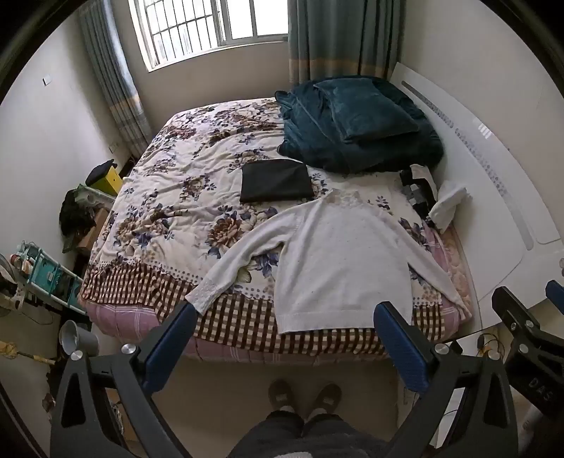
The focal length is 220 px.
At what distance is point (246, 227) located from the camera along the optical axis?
2.649 ft

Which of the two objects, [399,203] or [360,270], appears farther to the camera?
[399,203]

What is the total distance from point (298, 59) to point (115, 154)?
1.965m

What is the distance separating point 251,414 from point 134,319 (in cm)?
69.1

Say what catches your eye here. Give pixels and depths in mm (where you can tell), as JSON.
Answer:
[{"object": "bed", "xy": [169, 197], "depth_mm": 912}, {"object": "white headboard", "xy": [494, 183]}, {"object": "bucket", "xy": [76, 338]}, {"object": "white long-sleeved sweater", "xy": [338, 261], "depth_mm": 704}, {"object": "folded black garment", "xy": [277, 180], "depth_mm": 902}]

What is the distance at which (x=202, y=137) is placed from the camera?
1.178 meters

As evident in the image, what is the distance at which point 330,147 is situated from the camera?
0.900 metres

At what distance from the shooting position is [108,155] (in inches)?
59.50

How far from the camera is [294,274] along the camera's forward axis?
68.2 cm

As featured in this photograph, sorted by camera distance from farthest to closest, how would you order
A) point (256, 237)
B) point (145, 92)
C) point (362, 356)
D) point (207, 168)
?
point (145, 92) > point (207, 168) > point (256, 237) > point (362, 356)

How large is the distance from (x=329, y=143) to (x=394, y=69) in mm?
1141

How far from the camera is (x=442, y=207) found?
0.716 metres

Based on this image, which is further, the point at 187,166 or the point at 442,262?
the point at 187,166

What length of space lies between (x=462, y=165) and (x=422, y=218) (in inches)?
13.74

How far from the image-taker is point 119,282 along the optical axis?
2.205 feet

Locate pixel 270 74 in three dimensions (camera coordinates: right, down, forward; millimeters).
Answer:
(-111, -1377, 1422)

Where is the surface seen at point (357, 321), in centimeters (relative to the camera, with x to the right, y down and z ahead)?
(22.2, 24.9, 58.6)

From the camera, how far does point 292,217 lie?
2.658 feet
